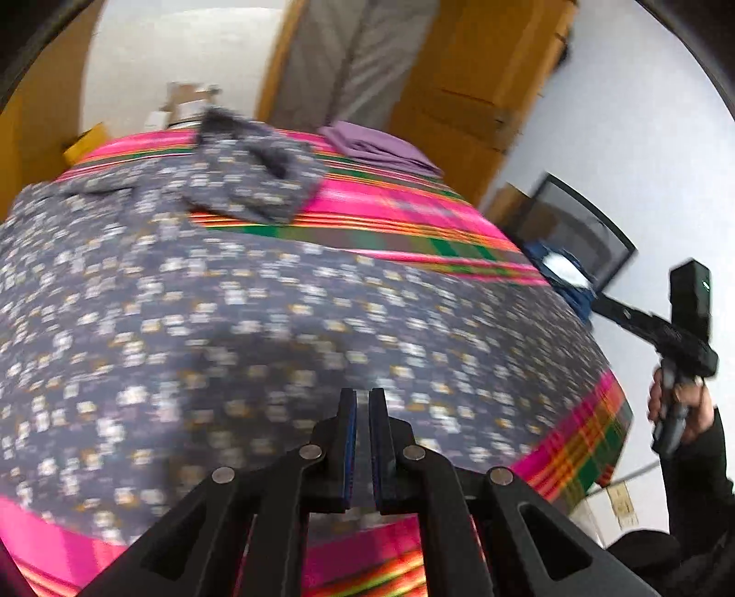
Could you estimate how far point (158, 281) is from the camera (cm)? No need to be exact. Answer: 15 cm.
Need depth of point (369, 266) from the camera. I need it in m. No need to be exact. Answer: 0.22 m.
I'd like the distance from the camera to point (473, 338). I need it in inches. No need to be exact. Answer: 8 in.
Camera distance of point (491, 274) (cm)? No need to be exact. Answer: 31 cm.
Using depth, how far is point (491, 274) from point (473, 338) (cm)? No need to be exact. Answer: 14 cm.
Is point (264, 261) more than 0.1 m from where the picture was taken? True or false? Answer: True.
